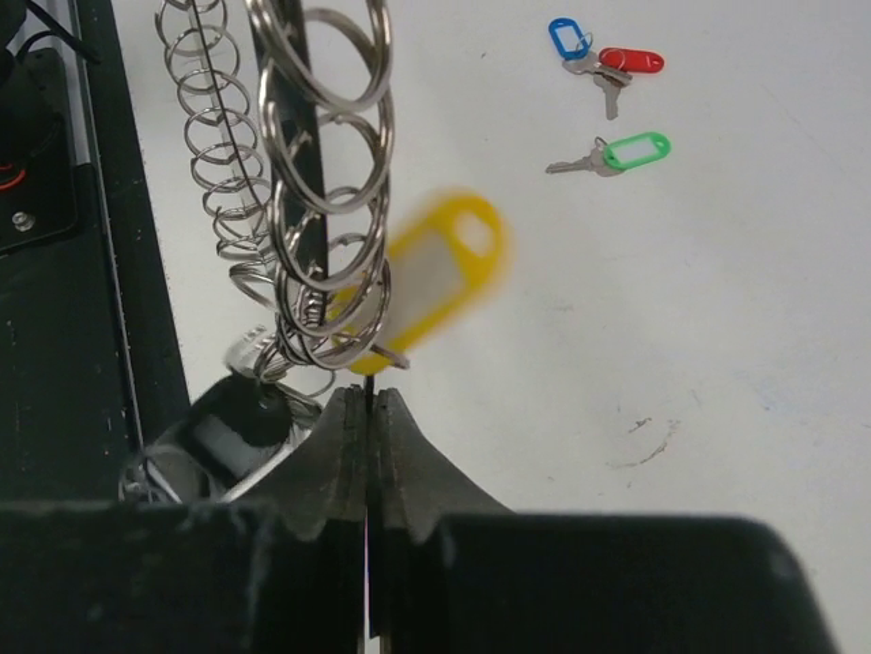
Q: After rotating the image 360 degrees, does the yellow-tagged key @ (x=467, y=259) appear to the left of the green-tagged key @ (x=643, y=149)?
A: yes
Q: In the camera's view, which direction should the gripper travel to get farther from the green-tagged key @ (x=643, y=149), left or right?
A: left
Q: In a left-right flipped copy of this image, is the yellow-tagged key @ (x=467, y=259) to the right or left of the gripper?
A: left
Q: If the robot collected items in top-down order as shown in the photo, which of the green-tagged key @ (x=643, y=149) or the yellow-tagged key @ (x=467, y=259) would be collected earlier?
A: the green-tagged key
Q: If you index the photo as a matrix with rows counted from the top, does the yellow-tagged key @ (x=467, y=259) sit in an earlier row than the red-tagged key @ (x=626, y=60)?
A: no
